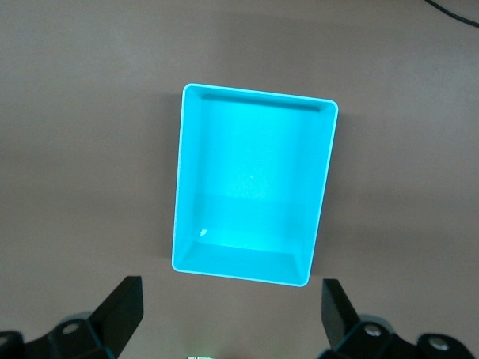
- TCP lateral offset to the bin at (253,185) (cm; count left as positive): -1.2
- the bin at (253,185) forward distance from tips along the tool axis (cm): 43.3
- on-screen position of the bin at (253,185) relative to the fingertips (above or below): above
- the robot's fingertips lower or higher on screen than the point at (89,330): higher
